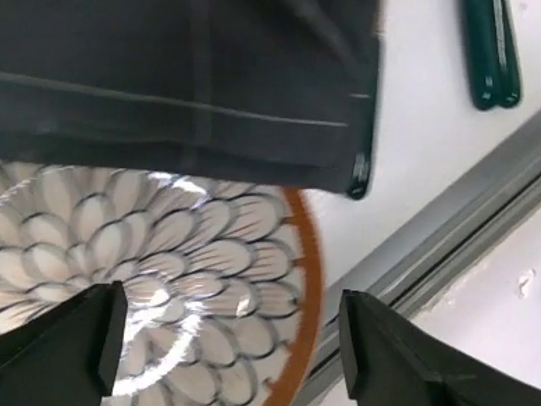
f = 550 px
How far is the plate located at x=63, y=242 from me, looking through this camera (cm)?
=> 24.4
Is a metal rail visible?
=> Yes.
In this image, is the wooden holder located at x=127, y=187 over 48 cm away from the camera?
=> Wooden holder not visible.
